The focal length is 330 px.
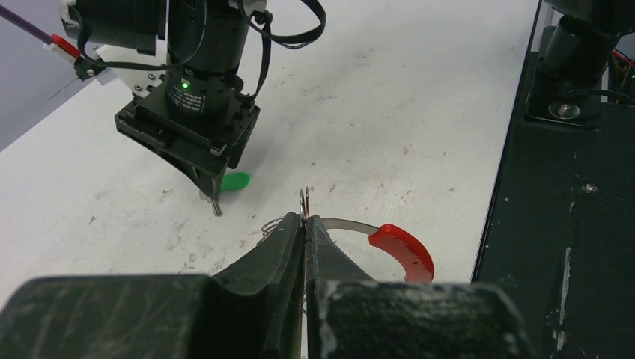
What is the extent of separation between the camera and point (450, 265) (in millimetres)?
291

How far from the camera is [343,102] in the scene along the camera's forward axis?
1.465 feet

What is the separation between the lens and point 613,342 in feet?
0.772

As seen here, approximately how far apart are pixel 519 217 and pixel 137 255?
395 mm

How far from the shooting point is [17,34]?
52.6cm

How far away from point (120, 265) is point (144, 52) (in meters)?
0.235

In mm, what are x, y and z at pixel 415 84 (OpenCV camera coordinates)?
(138, -136, 444)

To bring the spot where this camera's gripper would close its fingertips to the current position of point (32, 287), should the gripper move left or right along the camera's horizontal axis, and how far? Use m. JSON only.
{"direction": "left", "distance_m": 0.024}

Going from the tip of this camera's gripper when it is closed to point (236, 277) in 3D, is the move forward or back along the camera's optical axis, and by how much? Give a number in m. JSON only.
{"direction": "back", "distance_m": 0.074}

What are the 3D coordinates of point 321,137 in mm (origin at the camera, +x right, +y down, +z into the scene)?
(7, -58, 413)

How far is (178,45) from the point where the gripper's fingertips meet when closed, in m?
0.181

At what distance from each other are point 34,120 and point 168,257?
44.2 cm

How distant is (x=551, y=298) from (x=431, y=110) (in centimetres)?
24.3

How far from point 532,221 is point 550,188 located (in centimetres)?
4.6

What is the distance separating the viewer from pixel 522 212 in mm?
308

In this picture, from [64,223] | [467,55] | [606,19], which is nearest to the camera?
[606,19]

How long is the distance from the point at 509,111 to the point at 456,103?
0.201 feet

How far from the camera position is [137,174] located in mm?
431

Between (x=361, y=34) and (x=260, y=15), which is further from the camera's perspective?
(x=361, y=34)

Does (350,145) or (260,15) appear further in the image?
(350,145)

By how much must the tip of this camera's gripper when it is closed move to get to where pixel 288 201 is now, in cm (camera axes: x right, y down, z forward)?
(-2.5, 0.3, 21.3)

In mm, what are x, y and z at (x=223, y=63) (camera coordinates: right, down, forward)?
(-75, -98, 263)

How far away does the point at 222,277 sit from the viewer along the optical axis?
0.075 meters

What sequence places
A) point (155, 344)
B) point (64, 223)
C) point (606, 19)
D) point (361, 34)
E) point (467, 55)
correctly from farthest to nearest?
point (361, 34) → point (467, 55) → point (64, 223) → point (606, 19) → point (155, 344)

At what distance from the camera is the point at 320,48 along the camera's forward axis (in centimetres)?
54.0

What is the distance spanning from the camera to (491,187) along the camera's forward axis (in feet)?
1.086
